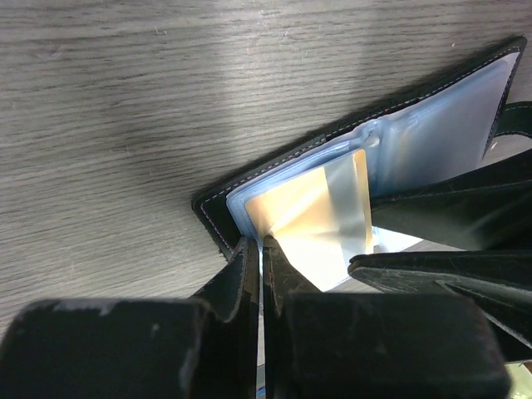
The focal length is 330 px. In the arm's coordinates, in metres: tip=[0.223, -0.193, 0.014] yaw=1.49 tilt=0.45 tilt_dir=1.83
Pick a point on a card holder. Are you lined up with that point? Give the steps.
Card holder: pixel (431, 135)
Where the gripper would land: (254, 232)
Error right in the image ~ 0.083 m
Error up in the image ~ 0.038 m
Image right, in the arm's axes = (cos(yaw), sin(yaw)) = (cos(1.49), sin(1.49)) = (0.081, 0.997)
Image up, in the arm's axes = (-sin(yaw), cos(yaw)) = (-0.997, 0.081)
Move = error right * image right + error up * image up = 0.083 * (0.081, 0.997) + 0.038 * (-0.997, 0.081) = (-0.031, 0.086) m
New position = tip + move = (0.223, -0.193) + (-0.031, 0.086) = (0.192, -0.107) m
Distance to move = sqrt((-0.031)**2 + 0.086**2) = 0.091 m
Lined up (within 0.02 m)? 0.091 >= 0.02, so no
